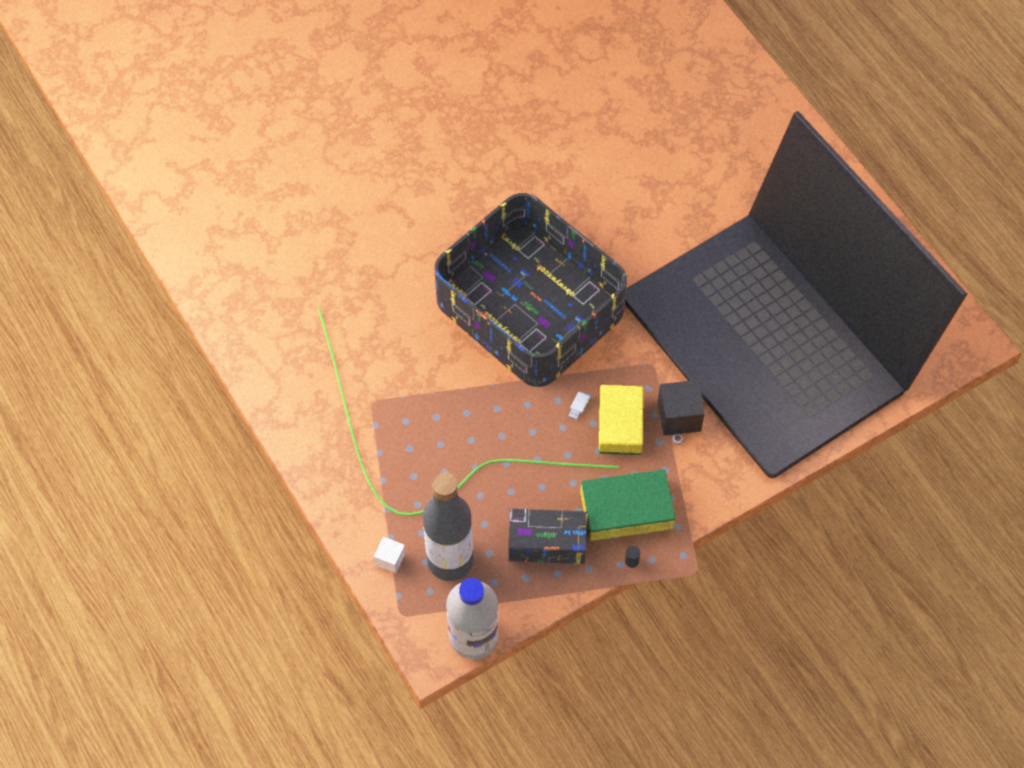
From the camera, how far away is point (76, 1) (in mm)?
2956

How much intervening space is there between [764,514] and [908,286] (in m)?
0.844

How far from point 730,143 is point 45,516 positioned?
1.334 m

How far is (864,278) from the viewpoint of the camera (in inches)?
102.42

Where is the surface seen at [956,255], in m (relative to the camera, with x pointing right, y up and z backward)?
(0.809, 0.234, -3.542)

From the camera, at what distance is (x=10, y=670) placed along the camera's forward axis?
316.9 centimetres

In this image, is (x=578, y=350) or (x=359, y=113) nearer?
(x=578, y=350)

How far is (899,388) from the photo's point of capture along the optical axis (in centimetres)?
262.5

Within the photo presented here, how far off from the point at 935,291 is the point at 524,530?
0.610m

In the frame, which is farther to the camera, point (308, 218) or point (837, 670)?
point (837, 670)

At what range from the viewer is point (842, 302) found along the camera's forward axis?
2659mm

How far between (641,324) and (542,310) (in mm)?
138

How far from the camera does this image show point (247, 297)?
270.8cm

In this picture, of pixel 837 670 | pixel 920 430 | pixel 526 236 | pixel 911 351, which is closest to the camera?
pixel 911 351

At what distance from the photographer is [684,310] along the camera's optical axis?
8.803ft

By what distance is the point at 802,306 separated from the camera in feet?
8.808

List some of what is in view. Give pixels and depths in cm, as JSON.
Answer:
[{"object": "cap", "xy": [632, 556], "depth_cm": 249.0}]

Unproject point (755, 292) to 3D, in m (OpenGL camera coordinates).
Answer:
(0.337, 0.127, -2.695)
